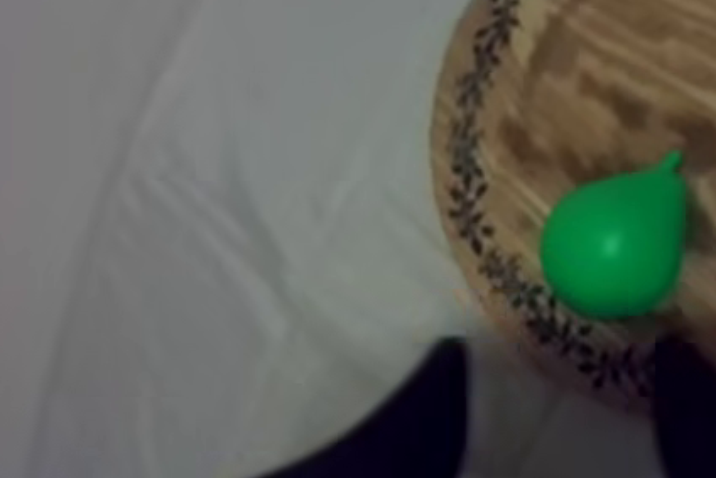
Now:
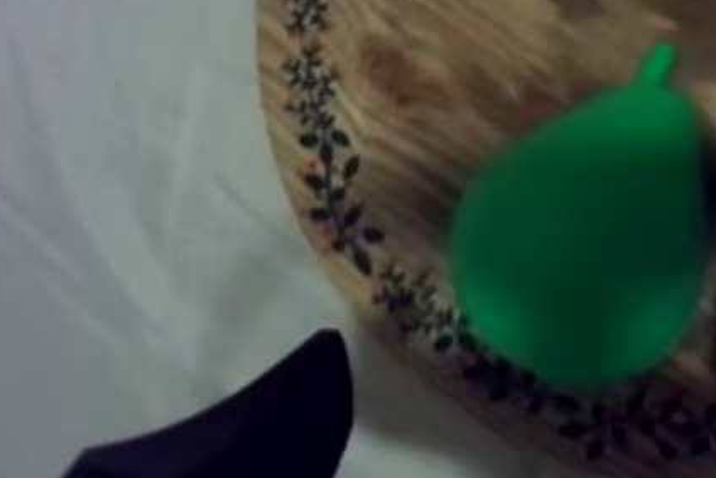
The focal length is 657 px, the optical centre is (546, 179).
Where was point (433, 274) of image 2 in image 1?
[520, 259]
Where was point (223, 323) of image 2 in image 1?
[361, 274]
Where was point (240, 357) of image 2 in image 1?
[368, 298]
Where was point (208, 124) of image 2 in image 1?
[387, 142]
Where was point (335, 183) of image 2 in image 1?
[469, 197]
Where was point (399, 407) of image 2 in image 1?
[476, 343]
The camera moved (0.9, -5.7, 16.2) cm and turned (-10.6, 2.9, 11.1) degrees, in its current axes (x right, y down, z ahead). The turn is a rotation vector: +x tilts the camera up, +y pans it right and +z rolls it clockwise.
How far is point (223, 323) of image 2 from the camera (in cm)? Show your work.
Match in image 1: (361, 274)
Lens distortion: too large to triangulate
Depth by eye ≈ 27.6 cm
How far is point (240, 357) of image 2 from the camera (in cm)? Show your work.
Match in image 1: (368, 298)
Lens distortion: too large to triangulate
Depth by eye ≈ 27.3 cm
